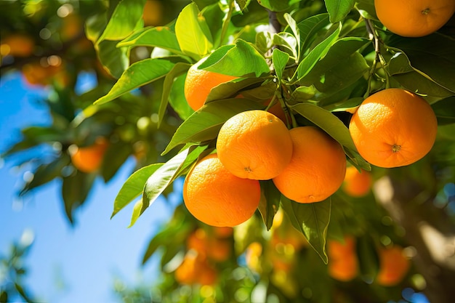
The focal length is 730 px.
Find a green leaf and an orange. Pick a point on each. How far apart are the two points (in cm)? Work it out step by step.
Green leaf: pixel (208, 121), depth ≈ 66.6 cm
Orange: pixel (393, 128), depth ≈ 61.4 cm
Difference in the image plane ≈ 15.8 cm
Depth difference = 66.6 - 61.4 = 5.2 cm
Straight-line distance = sqrt(difference in the image plane^2 + depth difference^2) = sqrt(15.8^2 + 5.2^2) = 16.6 cm
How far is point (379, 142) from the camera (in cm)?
61.9
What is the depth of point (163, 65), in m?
0.768
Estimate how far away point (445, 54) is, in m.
0.666
